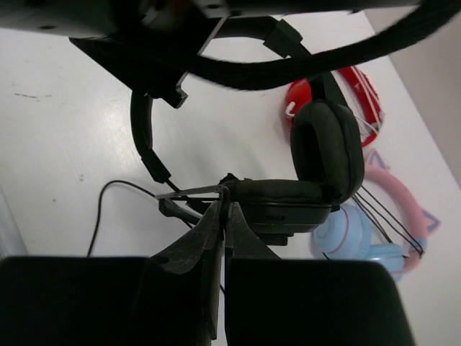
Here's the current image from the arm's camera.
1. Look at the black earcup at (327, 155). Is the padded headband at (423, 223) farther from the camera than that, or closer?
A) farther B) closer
A
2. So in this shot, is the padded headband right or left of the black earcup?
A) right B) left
A
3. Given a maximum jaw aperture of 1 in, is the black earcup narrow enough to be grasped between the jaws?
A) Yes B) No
B
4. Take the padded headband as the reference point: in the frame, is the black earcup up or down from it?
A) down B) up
B
